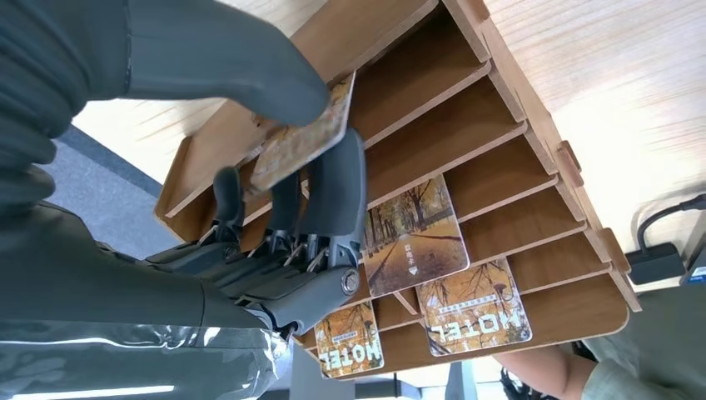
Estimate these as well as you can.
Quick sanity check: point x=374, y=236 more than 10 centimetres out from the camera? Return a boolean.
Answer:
True
